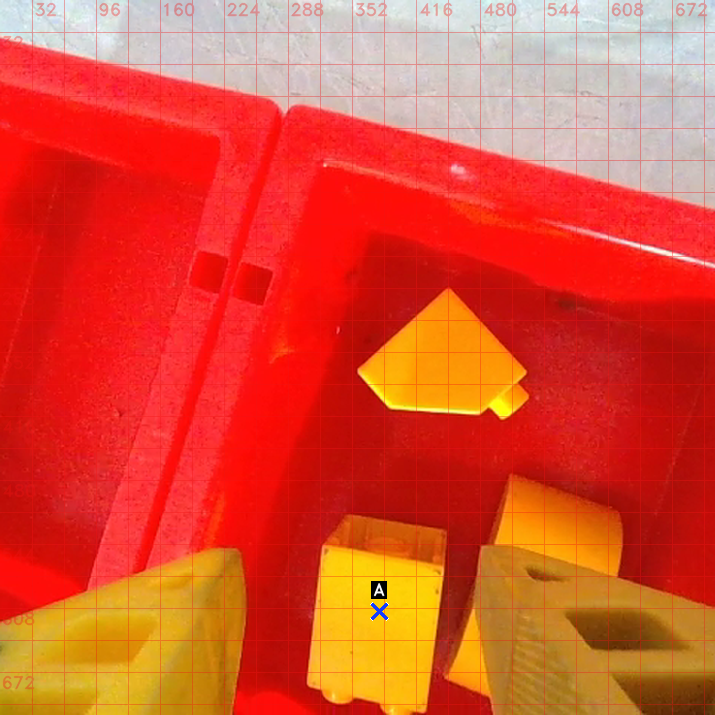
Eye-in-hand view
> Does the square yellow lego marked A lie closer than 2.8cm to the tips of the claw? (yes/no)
no
